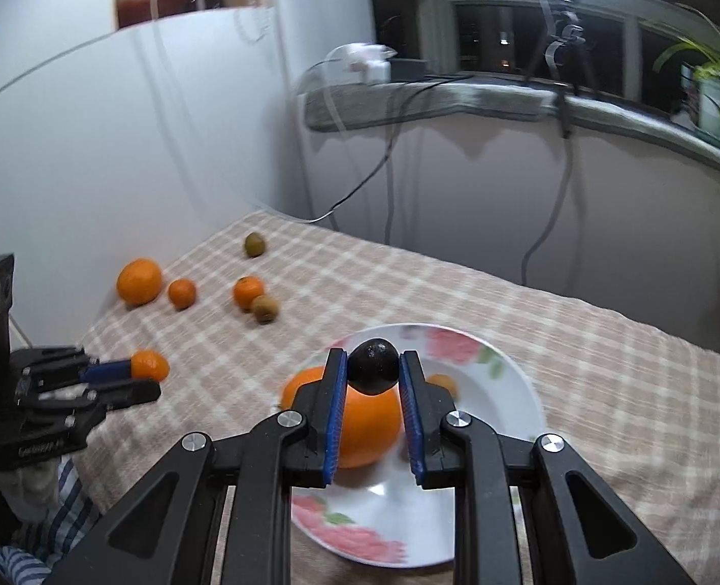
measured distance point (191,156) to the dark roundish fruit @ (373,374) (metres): 0.48
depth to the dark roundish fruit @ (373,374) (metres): 0.12
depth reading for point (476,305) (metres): 0.29
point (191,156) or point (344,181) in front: point (191,156)
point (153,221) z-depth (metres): 0.40
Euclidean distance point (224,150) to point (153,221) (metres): 0.17
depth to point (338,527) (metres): 0.14
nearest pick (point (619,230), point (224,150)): point (619,230)
